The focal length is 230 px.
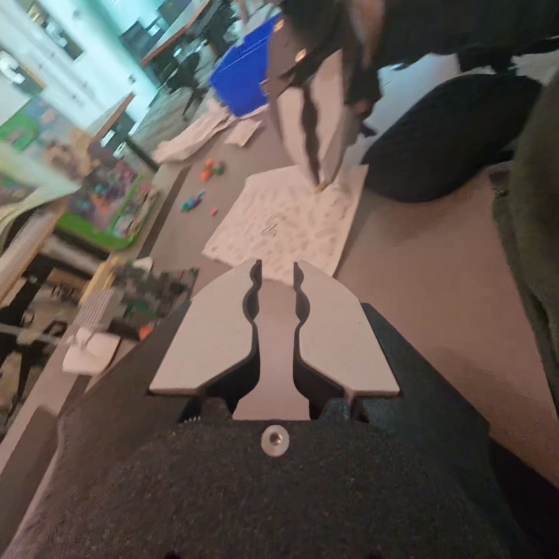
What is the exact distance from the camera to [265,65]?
20.48 inches

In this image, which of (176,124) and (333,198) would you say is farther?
(176,124)

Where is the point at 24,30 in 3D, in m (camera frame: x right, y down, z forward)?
(-3.790, -3.703, 3.491)

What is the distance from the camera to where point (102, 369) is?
1.273ft

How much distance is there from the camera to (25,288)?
1321mm

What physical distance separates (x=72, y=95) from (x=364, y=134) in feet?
19.47

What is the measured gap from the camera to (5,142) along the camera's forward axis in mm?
412

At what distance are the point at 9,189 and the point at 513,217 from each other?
586 millimetres

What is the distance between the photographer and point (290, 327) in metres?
0.26

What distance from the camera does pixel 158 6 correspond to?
459.4cm

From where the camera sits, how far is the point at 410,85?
0.36 meters

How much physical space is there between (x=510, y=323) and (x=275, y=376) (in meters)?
0.20

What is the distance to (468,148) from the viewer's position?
24.0 centimetres

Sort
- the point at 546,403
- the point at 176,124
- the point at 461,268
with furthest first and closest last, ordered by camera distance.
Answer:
the point at 176,124
the point at 461,268
the point at 546,403

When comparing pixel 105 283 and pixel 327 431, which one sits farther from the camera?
pixel 105 283

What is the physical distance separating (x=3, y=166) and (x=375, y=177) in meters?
0.53

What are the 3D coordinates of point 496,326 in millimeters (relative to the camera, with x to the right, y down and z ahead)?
(167, 36, 180)
